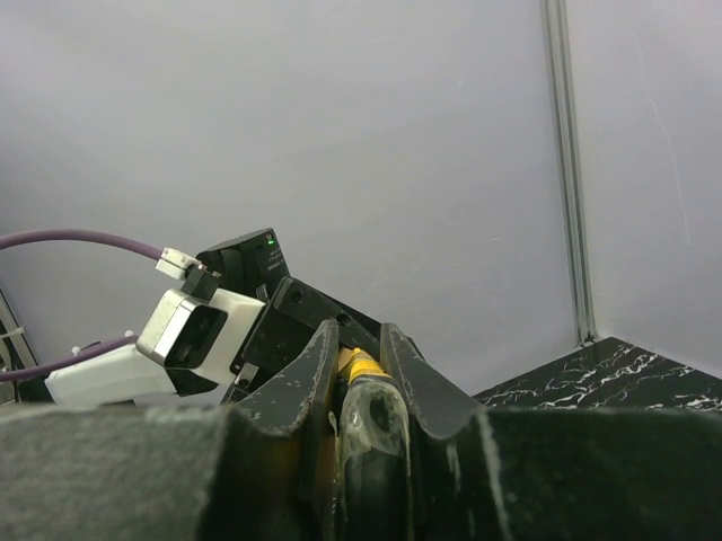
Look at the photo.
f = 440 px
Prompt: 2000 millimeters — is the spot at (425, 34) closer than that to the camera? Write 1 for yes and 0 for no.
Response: 1

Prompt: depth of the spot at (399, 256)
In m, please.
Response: 0.835

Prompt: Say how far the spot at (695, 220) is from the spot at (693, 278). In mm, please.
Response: 105

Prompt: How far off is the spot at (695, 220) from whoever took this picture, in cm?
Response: 71.3

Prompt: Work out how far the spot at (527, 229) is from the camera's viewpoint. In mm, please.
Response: 918

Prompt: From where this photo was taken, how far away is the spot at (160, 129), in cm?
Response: 66.5

